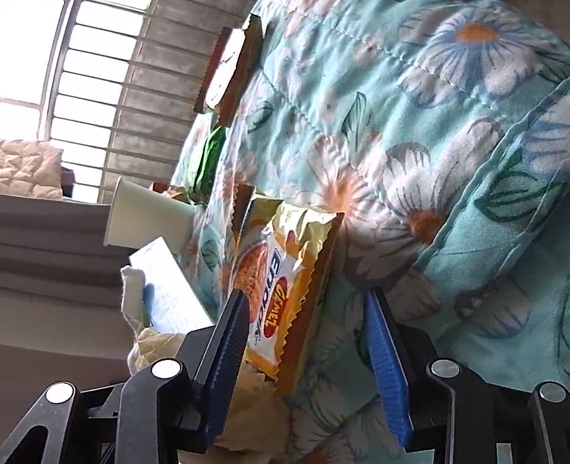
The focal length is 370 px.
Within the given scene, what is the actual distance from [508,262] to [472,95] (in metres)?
0.057

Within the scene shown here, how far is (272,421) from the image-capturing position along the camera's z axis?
159mm

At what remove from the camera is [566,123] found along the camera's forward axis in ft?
0.260

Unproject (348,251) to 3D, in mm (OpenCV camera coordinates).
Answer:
(24, 8, 138)

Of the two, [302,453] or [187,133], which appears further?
[187,133]

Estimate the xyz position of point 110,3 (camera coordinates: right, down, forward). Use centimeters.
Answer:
(-100.8, -125.4, 158.3)

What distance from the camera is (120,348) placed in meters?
1.303

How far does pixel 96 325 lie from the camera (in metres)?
1.333

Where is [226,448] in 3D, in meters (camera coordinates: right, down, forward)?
(-0.030, 0.107, 0.157)

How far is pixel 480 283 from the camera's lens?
9.5 cm

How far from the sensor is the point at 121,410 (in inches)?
2.59

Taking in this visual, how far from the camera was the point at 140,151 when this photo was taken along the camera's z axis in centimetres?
225.9

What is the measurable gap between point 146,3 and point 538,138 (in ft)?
7.245

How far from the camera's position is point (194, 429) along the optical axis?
6.9 cm

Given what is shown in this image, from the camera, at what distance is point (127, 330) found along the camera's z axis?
1.385 m

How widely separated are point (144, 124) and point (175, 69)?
40.8 centimetres

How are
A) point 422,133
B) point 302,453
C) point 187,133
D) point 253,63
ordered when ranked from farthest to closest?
point 187,133
point 253,63
point 302,453
point 422,133

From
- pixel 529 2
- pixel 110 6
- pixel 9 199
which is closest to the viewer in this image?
pixel 529 2

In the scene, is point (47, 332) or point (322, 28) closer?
point (322, 28)

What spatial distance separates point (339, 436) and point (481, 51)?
17.2 centimetres

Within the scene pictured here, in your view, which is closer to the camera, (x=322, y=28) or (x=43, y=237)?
(x=322, y=28)

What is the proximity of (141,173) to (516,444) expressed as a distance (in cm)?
255.6

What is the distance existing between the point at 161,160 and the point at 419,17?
2.422m
